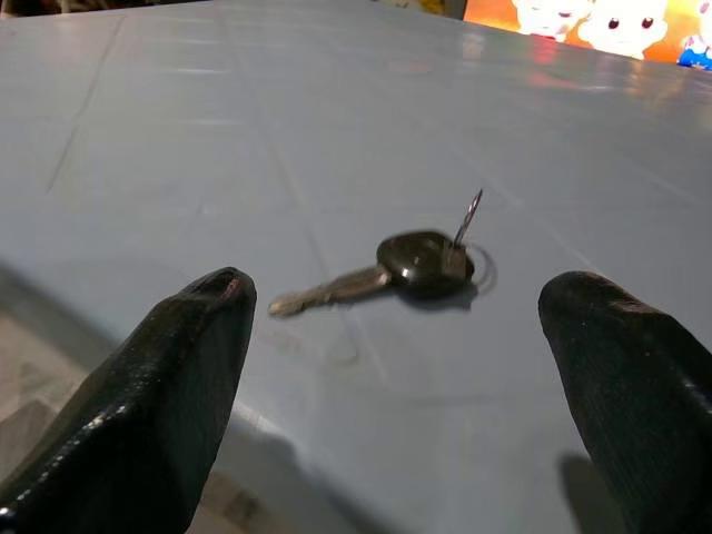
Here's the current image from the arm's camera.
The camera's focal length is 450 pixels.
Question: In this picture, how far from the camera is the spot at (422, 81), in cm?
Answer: About 41.5 cm.

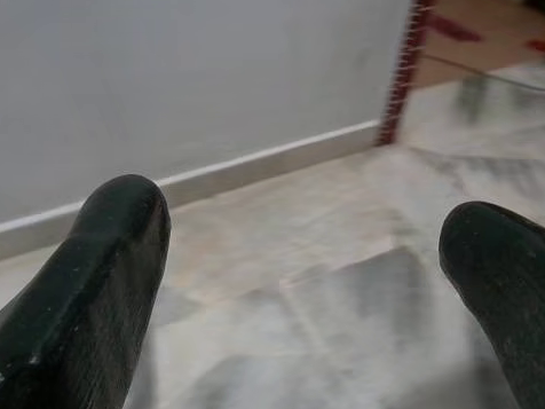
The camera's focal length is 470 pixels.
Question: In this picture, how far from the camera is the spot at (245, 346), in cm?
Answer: About 87.7 cm.

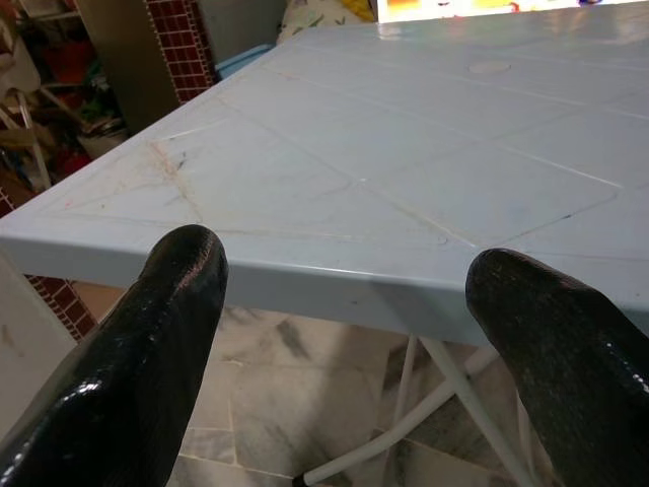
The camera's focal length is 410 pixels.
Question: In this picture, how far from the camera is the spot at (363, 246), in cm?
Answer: About 24.5 cm.

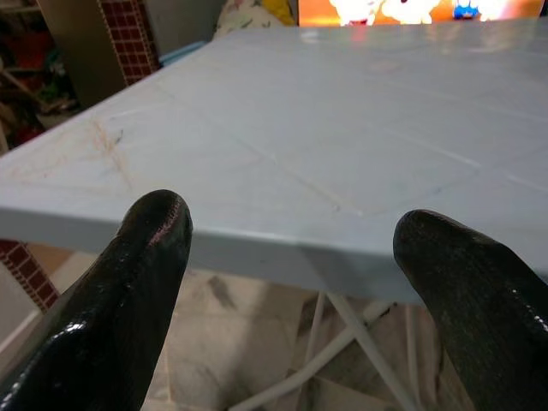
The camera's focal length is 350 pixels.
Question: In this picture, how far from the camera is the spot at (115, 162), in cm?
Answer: About 33.5 cm.

